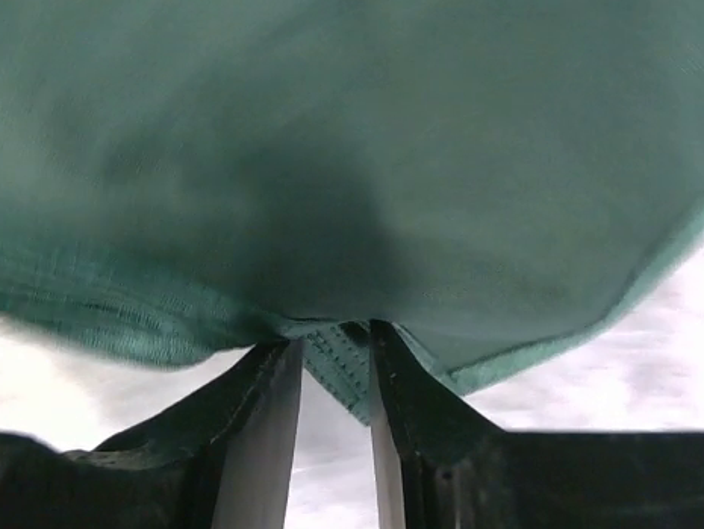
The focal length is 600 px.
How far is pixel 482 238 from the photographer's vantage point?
146mm

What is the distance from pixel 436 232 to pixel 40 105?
0.290 ft

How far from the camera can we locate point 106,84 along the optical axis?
0.376ft

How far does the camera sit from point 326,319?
5.82 inches

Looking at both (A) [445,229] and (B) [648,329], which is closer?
(A) [445,229]

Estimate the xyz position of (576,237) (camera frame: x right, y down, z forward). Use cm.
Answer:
(5.8, -0.7, 15.3)

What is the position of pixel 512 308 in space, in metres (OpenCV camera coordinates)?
(0.043, 0.012, 0.158)

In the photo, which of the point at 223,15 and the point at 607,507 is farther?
the point at 223,15

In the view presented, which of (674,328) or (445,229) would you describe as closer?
(445,229)

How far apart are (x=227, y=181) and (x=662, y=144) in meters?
0.104

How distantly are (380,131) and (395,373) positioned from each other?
0.175 feet

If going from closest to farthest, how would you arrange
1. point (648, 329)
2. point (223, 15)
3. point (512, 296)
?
1. point (223, 15)
2. point (512, 296)
3. point (648, 329)

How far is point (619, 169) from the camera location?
0.477 ft

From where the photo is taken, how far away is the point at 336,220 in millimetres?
136

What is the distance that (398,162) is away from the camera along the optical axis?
132mm

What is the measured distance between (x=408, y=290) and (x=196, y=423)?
77 millimetres

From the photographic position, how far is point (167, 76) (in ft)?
0.380

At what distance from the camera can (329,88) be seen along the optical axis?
12.2 centimetres

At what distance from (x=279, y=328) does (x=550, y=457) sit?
0.108 m

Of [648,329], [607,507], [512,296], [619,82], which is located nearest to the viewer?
[607,507]

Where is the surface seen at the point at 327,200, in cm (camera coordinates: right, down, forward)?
(-0.5, -1.4, 13.3)

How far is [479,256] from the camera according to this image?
148 mm

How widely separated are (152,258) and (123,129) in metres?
0.029
